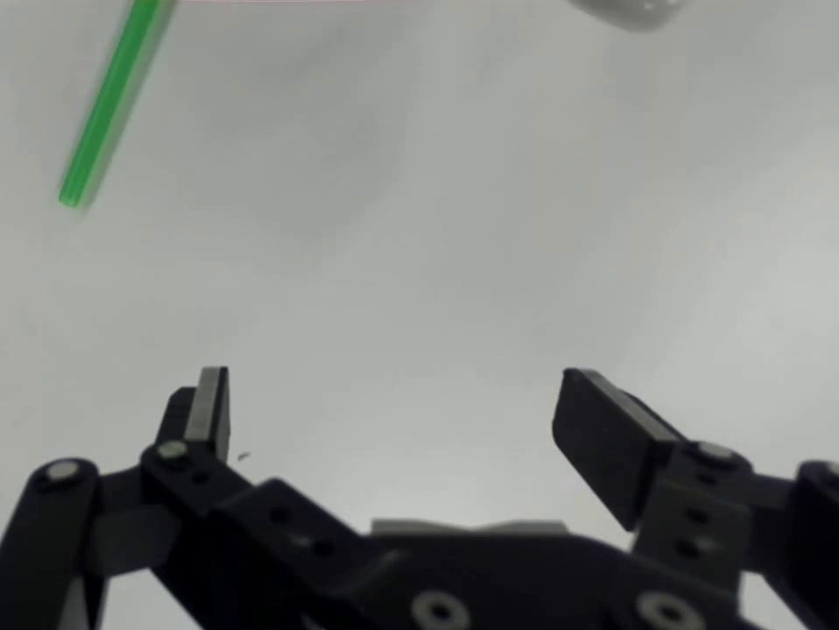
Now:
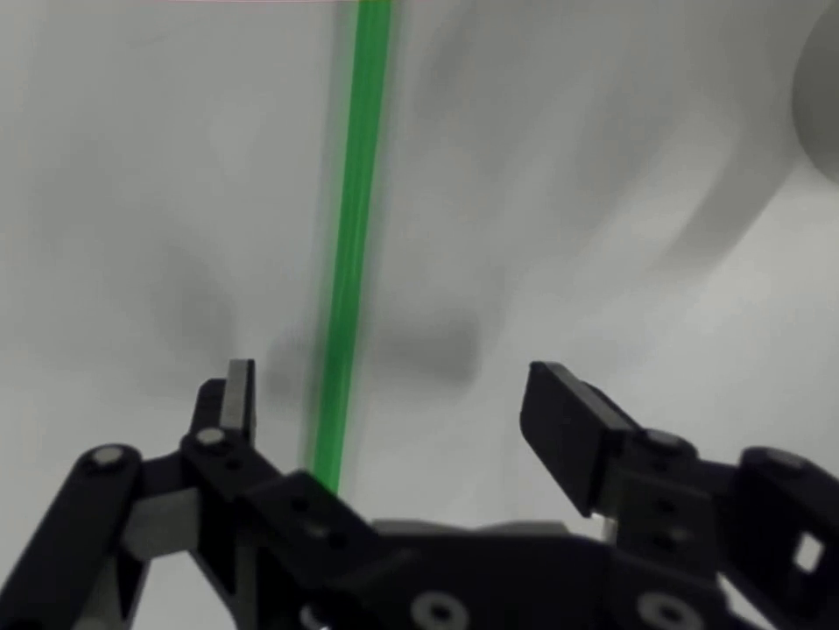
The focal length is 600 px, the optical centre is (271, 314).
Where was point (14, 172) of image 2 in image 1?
out of view
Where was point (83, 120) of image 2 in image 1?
out of view
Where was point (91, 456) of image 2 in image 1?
on the gripper
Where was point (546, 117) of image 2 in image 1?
out of view
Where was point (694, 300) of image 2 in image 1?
out of view
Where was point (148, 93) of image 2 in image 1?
out of view
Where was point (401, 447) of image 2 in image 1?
[178, 86]
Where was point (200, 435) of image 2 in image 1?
on the gripper
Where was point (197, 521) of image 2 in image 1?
on the gripper
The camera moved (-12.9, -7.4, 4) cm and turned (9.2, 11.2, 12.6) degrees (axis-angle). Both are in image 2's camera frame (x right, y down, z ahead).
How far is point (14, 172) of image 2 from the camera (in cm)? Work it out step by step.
In image 1: out of view, so can't triangulate
Depth ≈ 15.1 cm
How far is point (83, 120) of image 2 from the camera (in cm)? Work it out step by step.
In image 1: out of view, so can't triangulate
Depth ≈ 14.9 cm
